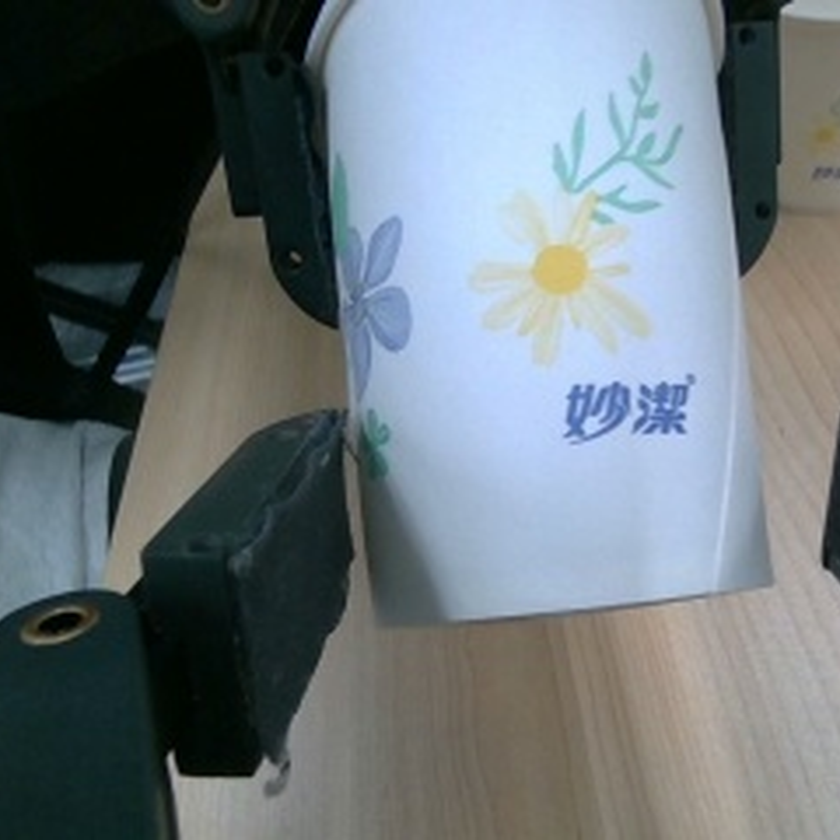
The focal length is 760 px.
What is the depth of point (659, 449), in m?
0.090
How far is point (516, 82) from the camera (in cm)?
8.3
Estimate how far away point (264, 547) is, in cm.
6.7
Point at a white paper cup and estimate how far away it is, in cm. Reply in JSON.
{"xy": [537, 229], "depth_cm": 8.0}
